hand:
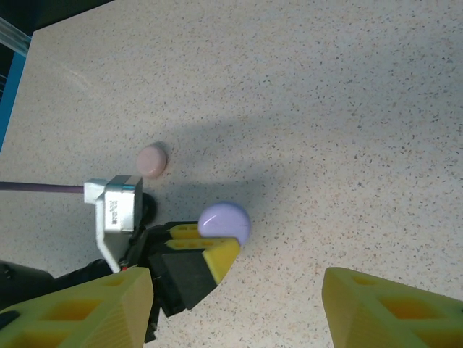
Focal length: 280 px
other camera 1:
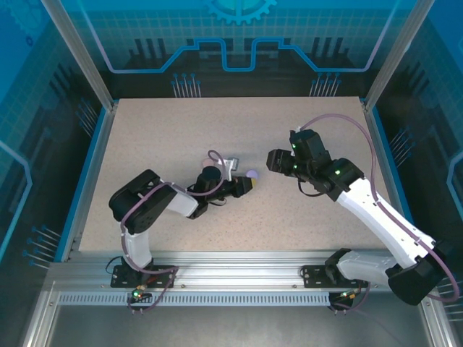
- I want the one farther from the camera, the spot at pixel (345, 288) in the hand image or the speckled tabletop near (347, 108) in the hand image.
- The speckled tabletop near (347, 108) in the hand image.
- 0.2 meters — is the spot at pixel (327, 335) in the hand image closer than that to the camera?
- No.
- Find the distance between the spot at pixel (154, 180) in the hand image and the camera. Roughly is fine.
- Around 0.42 meters.
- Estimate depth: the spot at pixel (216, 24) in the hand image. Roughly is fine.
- Around 0.45 meters.
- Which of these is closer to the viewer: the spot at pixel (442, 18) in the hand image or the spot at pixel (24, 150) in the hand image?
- The spot at pixel (442, 18) in the hand image.
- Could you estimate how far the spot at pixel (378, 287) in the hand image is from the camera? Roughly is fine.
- Around 0.07 meters.
